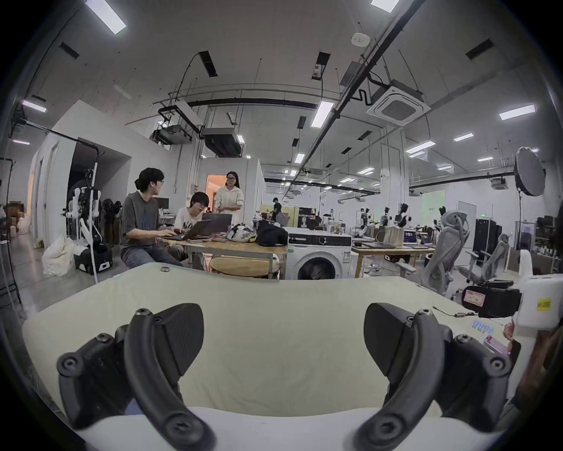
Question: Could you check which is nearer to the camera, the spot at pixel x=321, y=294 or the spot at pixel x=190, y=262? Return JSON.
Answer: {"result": "spot at pixel x=321, y=294"}

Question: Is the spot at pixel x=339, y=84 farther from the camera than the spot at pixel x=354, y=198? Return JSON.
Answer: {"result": false}

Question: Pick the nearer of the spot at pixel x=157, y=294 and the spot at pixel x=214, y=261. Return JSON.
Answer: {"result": "spot at pixel x=157, y=294"}

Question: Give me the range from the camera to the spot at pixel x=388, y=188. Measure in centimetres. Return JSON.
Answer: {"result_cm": 567}

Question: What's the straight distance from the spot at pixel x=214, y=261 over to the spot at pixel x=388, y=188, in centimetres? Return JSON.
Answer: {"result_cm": 663}

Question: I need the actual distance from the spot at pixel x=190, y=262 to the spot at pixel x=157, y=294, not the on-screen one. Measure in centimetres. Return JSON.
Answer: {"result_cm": 86}

